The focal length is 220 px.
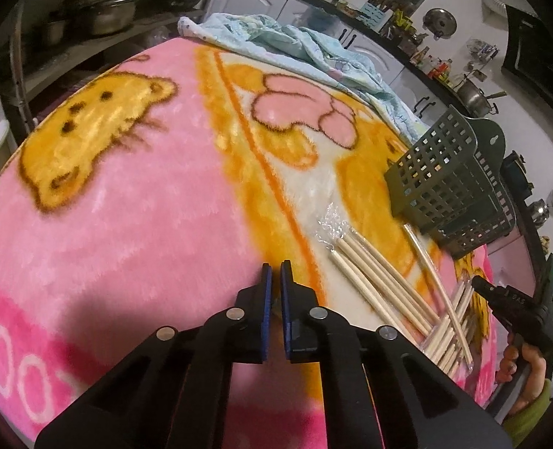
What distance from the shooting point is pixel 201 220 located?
0.393 ft

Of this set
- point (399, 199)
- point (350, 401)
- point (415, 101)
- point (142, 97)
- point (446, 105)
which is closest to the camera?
point (350, 401)

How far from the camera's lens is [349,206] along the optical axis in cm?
18.1

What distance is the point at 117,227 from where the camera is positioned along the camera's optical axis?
0.095m

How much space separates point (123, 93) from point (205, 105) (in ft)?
0.258

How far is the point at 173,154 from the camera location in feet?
0.427

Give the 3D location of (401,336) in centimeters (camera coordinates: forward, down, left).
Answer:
(6.3, 4.0, -4.5)

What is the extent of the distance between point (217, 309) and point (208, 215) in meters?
0.053

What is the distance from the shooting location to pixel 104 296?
0.078 meters

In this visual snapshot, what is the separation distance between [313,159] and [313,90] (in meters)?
0.156

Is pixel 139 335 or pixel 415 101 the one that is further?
pixel 415 101

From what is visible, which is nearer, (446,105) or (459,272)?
(459,272)

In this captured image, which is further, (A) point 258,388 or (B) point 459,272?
(B) point 459,272

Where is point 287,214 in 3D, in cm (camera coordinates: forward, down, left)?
(14.8, -0.7, -0.8)

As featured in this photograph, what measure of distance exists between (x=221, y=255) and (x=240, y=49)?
0.956 ft

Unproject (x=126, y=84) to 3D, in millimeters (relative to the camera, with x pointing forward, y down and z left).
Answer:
(138, -126, 136)

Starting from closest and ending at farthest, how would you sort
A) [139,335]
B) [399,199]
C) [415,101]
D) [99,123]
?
[139,335], [99,123], [399,199], [415,101]

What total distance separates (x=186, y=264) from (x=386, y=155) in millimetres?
283

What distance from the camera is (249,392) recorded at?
0.285 ft

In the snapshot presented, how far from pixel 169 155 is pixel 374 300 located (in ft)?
0.568

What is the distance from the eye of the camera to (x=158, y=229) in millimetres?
106

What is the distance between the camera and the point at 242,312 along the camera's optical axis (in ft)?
0.260

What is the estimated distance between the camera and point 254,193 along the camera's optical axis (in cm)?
14.4
